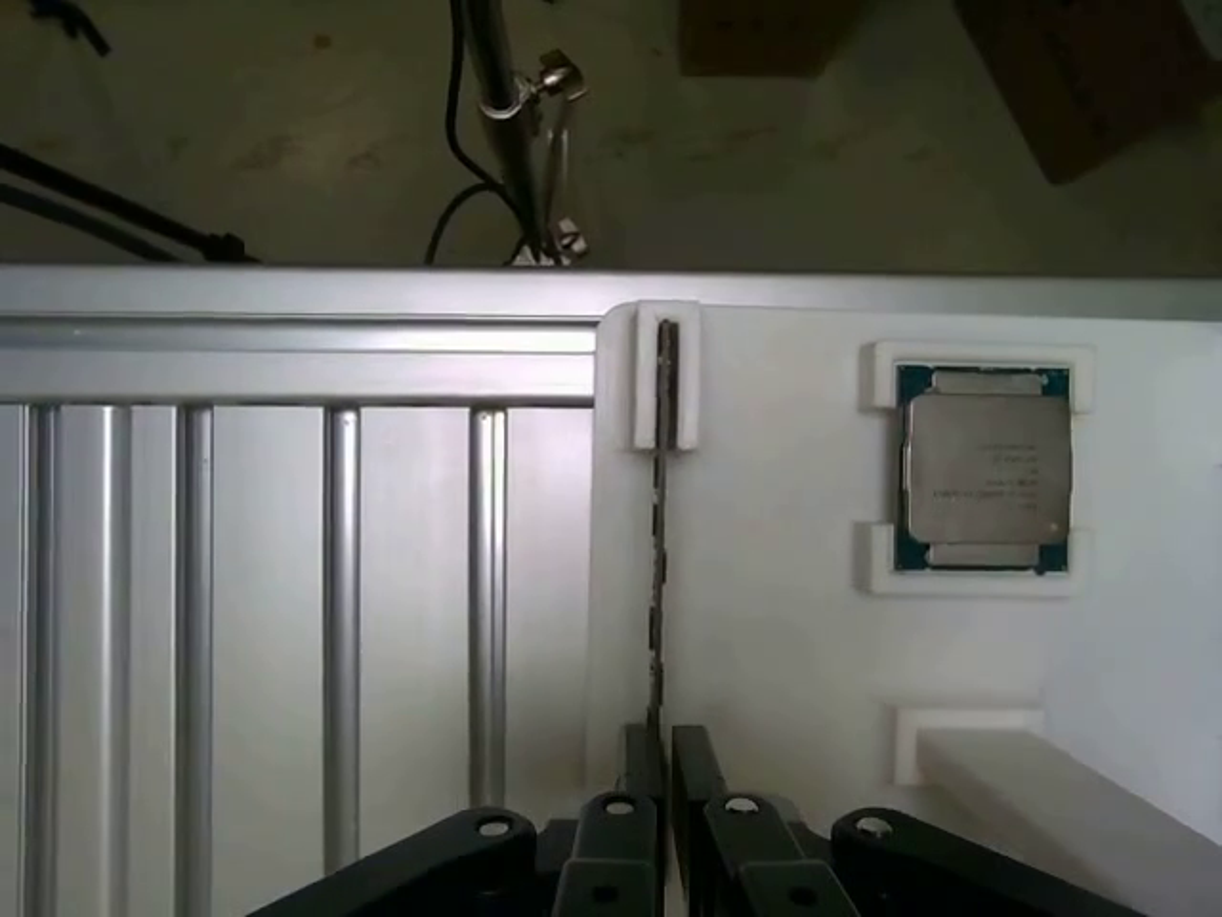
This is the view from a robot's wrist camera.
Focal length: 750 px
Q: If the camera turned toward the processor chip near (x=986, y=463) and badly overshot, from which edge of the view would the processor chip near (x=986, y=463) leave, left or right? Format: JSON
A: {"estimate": "left"}
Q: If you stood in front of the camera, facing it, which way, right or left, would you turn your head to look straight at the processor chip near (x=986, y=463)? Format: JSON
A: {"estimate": "left"}
